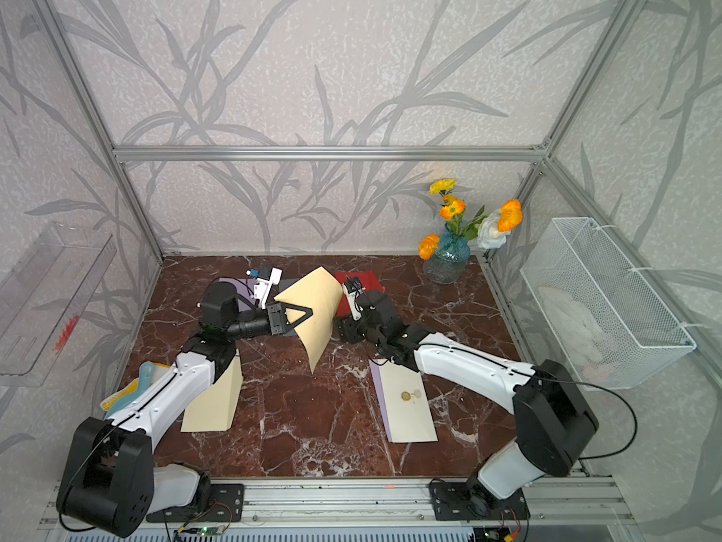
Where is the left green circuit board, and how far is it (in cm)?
(207, 531), 71.5 cm
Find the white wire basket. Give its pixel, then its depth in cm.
(612, 323), 63.3 cm
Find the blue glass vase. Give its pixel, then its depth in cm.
(450, 263), 107.5 cm
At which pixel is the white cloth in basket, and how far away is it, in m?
(582, 332), 0.777 m
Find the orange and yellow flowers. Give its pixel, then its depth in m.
(491, 231), 0.829 m
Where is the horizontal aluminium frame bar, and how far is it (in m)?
(119, 153), 0.950 m
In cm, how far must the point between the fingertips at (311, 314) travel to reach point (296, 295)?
5.2
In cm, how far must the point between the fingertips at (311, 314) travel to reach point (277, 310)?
9.3
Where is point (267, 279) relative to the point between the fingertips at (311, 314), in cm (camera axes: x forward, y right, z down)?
-2.6, -9.1, -7.4
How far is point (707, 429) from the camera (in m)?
0.60
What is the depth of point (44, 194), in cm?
74.7
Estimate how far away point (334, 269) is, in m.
1.19
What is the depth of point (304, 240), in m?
1.23
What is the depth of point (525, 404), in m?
0.44
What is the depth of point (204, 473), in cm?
66.1
